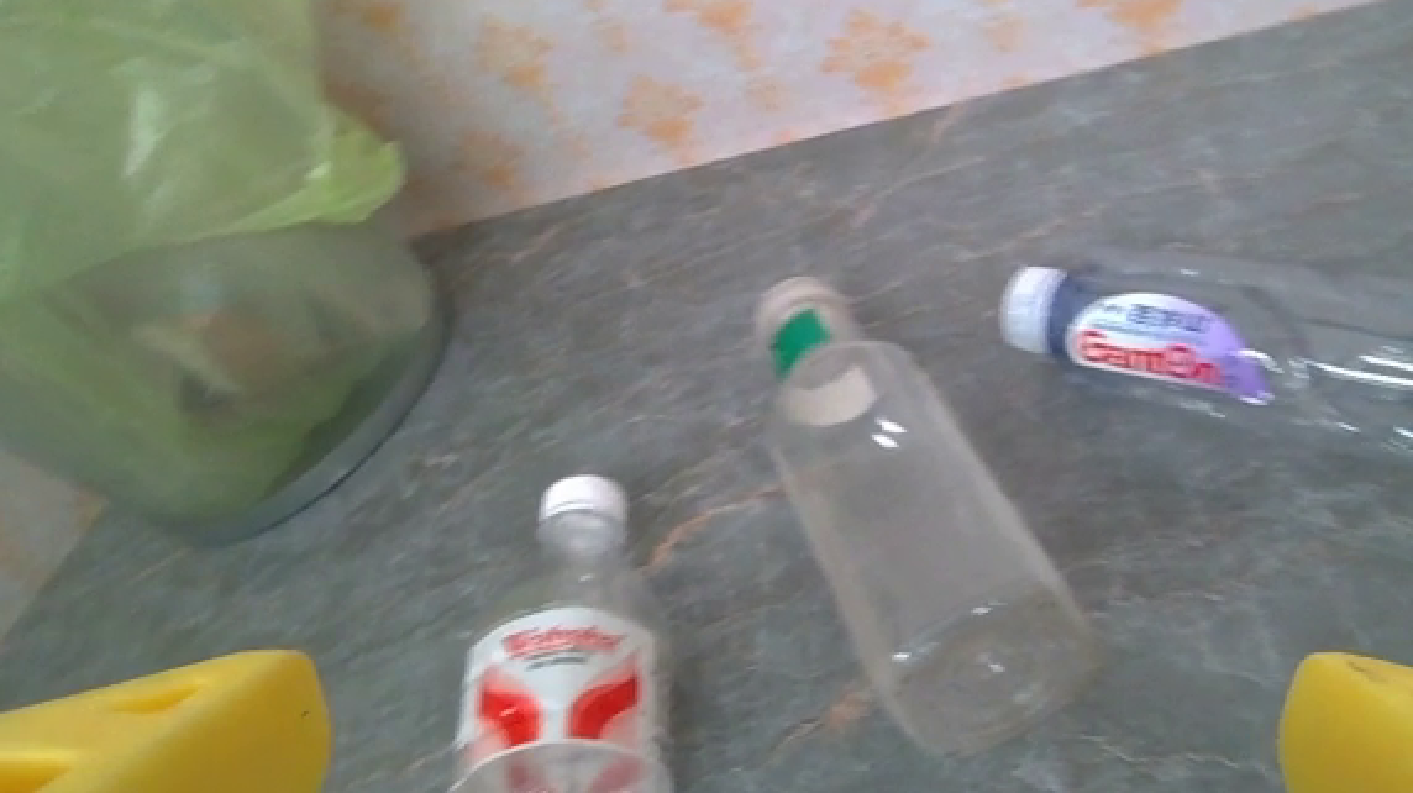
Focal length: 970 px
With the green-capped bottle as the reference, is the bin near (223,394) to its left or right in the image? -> left
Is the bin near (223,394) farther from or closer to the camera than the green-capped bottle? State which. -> farther
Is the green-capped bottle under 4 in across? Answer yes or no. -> yes
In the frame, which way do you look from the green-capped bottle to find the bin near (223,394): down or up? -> up
